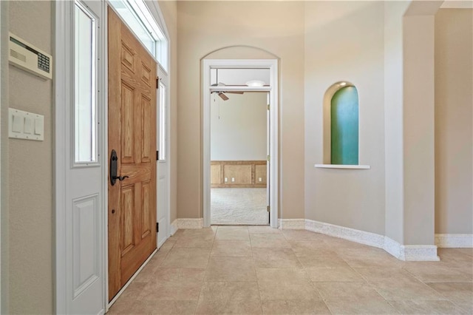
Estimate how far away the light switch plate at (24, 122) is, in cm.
97.0
